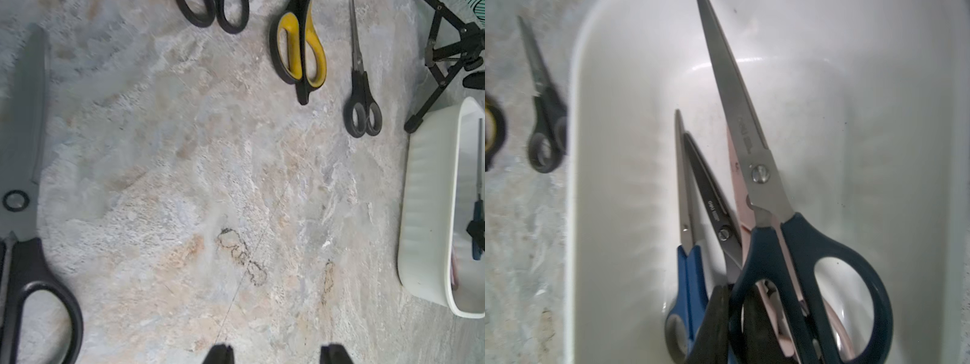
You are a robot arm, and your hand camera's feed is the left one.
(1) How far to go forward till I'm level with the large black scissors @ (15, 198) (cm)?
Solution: 6.5 cm
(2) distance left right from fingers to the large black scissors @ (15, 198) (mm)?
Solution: Left by 122 mm
